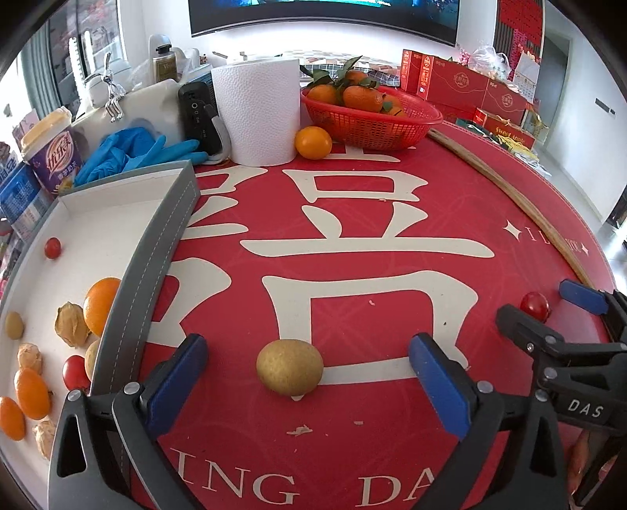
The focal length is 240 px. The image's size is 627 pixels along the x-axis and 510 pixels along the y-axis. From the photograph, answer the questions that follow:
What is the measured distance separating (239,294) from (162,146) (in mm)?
168

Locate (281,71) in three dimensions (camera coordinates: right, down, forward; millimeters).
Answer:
(-21, -157, 146)

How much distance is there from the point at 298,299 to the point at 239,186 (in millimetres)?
117

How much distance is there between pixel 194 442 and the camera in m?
0.082

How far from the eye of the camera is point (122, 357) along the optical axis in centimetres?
8.5

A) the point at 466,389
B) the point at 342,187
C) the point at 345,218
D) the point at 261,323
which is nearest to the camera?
the point at 466,389

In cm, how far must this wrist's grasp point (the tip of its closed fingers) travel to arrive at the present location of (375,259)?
5.9

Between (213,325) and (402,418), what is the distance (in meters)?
0.106

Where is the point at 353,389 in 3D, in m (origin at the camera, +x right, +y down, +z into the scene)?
(0.021, 0.056, 0.100)

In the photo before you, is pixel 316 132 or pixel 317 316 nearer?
pixel 317 316

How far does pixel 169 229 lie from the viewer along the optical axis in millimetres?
136

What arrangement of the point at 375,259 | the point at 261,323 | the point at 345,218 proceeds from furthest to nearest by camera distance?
the point at 345,218 → the point at 375,259 → the point at 261,323

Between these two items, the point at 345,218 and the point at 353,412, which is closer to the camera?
the point at 353,412

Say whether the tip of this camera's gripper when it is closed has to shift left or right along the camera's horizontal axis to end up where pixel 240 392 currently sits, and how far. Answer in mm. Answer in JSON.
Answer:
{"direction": "left", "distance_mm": 31}

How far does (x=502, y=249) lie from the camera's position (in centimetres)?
15.1

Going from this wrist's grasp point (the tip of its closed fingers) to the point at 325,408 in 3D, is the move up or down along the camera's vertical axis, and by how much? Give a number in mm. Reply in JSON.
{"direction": "down", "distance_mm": 28}

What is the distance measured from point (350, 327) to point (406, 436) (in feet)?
0.207

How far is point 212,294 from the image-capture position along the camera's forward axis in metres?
0.130

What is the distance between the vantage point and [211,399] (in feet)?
0.315

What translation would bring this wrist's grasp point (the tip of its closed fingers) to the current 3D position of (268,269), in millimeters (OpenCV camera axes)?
(-23, -34, 9)

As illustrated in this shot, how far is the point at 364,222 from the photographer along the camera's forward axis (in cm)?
16.3

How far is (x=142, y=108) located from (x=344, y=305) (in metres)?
0.265

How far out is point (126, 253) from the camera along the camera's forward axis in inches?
5.75

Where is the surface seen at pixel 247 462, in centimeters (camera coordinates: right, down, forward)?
(-2.7, 8.7, 7.9)

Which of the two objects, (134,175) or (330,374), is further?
(134,175)

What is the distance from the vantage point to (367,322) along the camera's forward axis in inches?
4.72

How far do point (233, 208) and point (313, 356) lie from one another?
128 mm
